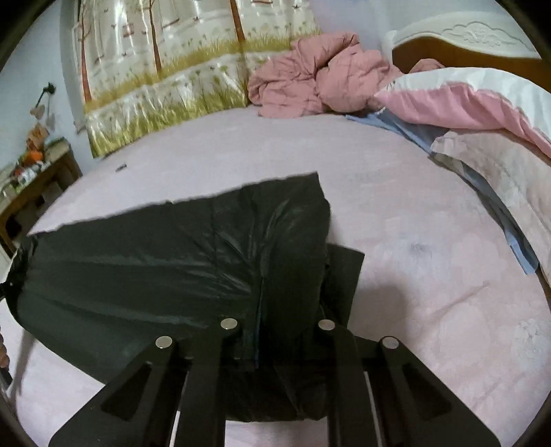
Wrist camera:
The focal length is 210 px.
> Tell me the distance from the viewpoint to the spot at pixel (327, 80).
approx. 58.0 cm
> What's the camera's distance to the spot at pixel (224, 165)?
approx. 43.3 cm
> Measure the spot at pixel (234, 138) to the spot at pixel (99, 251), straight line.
approx. 48.1 cm
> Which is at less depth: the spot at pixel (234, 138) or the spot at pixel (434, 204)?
the spot at pixel (434, 204)
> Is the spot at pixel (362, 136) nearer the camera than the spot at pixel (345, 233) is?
no
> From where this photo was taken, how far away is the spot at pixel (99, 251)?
approx. 24.8 cm
